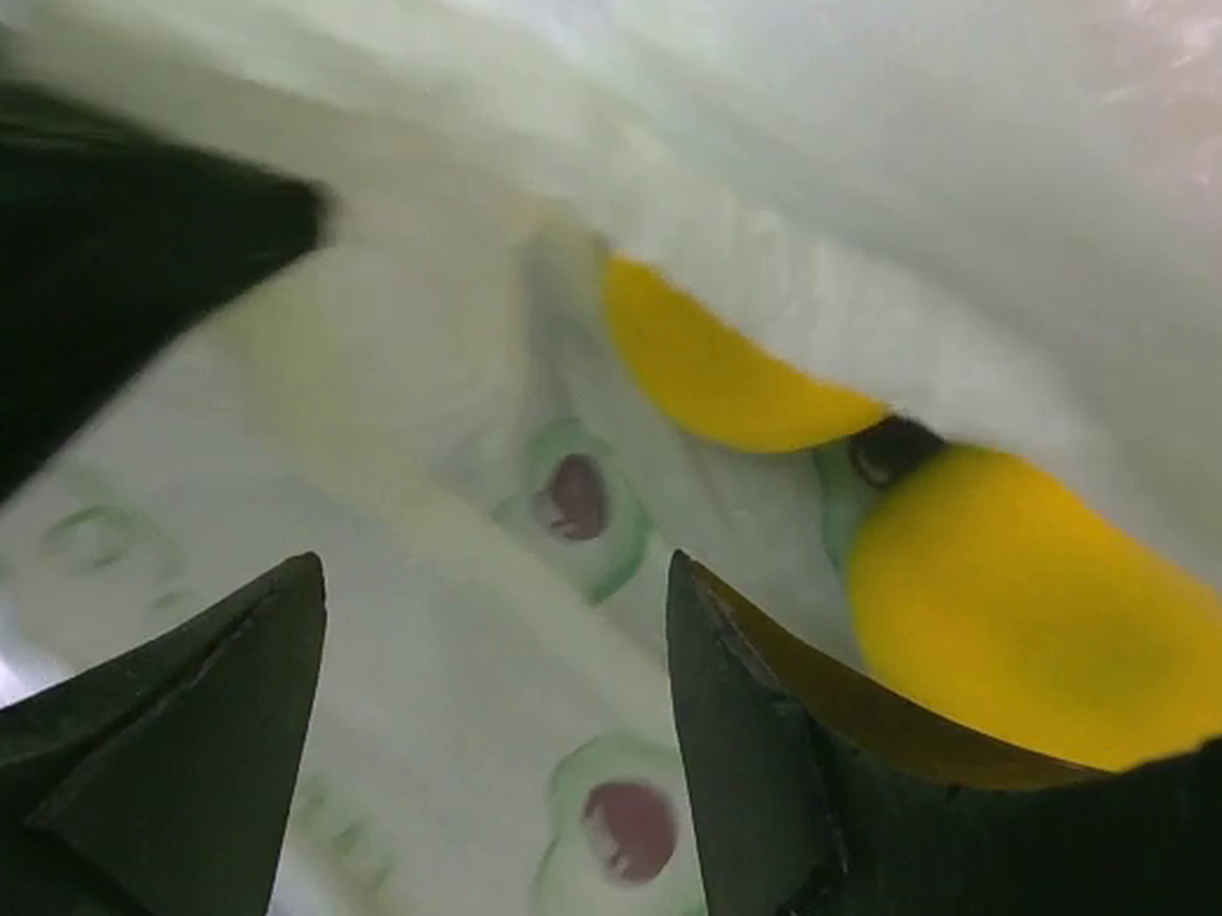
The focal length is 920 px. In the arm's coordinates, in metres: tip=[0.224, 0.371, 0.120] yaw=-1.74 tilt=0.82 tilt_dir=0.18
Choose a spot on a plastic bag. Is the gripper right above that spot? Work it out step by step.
Plastic bag: pixel (933, 146)
Going straight down, the gripper lands at: (644, 494)
Offset right in the picture ≈ 0.068 m
Offset up in the picture ≈ 0.085 m
Picture right, in the arm's axes = (cos(yaw), sin(yaw)) = (cos(-1.74), sin(-1.74)) = (-0.168, -0.986)
Picture up, in the arm's axes = (-sin(yaw), cos(yaw)) = (0.986, -0.168)
Move = offset right × picture right + offset up × picture up = 0.068 × (-0.168, -0.986) + 0.085 × (0.986, -0.168) = (0.072, -0.081) m
New position = tip + move = (0.224, 0.371) + (0.072, -0.081) = (0.296, 0.290) m
Distance to move = √(0.072² + (-0.081)²) = 0.108 m
Lined up (within 0.02 m)? 0.108 ≥ 0.02, so no
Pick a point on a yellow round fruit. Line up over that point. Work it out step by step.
Yellow round fruit: pixel (1010, 611)
Going straight down, the gripper lands at: (644, 494)
Offset right in the picture ≈ 0.082 m
Offset up in the picture ≈ -0.009 m
Picture right, in the arm's axes = (cos(yaw), sin(yaw)) = (cos(-1.74), sin(-1.74)) = (-0.168, -0.986)
Picture up, in the arm's axes = (-sin(yaw), cos(yaw)) = (0.986, -0.168)
Move = offset right × picture right + offset up × picture up = 0.082 × (-0.168, -0.986) + (-0.009) × (0.986, -0.168) = (-0.023, -0.079) m
New position = tip + move = (0.224, 0.371) + (-0.023, -0.079) = (0.201, 0.292) m
Distance to move = √((-0.023)² + (-0.079)²) = 0.082 m
Lined up to begin with (within 0.02 m)? 0.082 ≥ 0.02, so no
